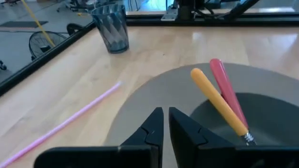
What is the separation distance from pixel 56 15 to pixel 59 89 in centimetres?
497.4

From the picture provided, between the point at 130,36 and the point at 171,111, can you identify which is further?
the point at 130,36

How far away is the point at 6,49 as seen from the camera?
294.2cm

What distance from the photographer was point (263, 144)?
0.637ft

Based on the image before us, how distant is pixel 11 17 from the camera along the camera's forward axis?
13.460ft

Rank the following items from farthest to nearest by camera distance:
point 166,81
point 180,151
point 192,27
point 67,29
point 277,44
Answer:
point 67,29
point 192,27
point 277,44
point 166,81
point 180,151

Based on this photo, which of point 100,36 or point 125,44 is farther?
point 100,36

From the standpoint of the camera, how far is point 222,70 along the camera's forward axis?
198 mm

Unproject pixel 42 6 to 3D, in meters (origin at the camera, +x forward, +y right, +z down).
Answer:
(5.250, -3.637, -2.654)

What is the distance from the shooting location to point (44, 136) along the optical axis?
0.257 m

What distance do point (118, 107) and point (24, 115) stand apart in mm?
190

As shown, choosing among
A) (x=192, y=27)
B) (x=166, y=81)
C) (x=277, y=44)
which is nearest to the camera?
(x=166, y=81)

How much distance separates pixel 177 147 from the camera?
0.085 m

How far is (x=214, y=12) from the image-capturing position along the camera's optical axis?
53.1 centimetres

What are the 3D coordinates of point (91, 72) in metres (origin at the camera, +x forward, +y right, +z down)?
(0.387, -0.146, -0.028)

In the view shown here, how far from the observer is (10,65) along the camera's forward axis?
242.6 cm

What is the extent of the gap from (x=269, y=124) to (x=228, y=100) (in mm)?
65

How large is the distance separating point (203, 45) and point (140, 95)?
23.9 cm

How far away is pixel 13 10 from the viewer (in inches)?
183.78

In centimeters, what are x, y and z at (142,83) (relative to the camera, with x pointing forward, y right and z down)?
(33.1, -1.5, 0.0)

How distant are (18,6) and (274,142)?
6.945 m

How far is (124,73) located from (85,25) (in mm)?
372

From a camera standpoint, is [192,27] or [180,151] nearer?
[180,151]
